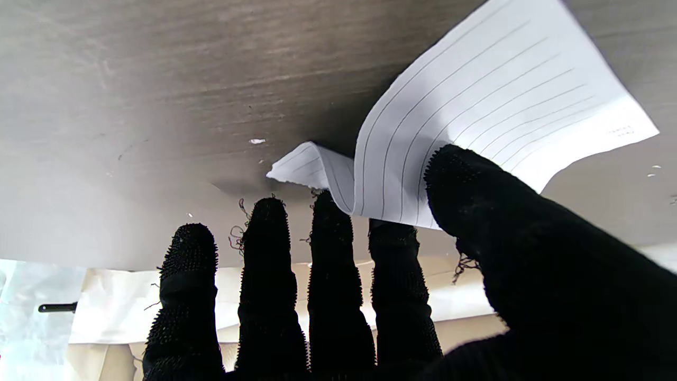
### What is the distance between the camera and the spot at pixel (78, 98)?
7.7 cm.

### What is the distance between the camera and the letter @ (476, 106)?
8.3 cm.

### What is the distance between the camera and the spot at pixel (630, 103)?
8.6 cm.

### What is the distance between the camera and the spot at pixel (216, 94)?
7.8 cm.

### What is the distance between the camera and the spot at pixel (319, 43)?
6.3 cm.

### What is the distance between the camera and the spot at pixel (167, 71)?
6.9 cm.

